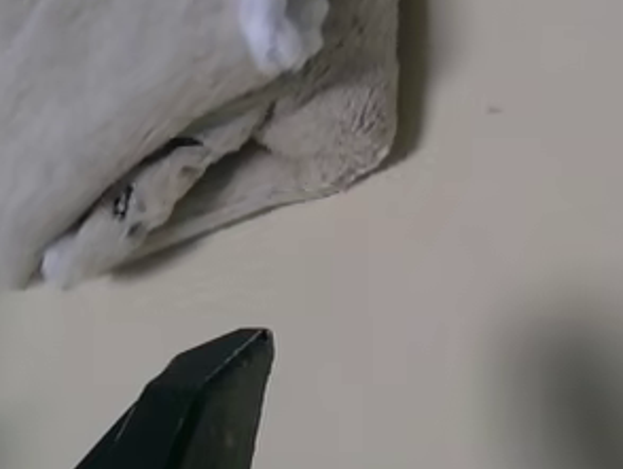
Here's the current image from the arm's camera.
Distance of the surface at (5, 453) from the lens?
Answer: 294 mm.
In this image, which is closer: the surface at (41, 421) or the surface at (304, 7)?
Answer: The surface at (304, 7).
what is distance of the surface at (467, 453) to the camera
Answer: 148 mm.
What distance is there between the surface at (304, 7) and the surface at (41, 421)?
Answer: 170 mm.
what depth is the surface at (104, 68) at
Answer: 216 mm.
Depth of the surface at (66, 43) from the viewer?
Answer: 240 mm.
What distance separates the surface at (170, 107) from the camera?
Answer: 189 mm.
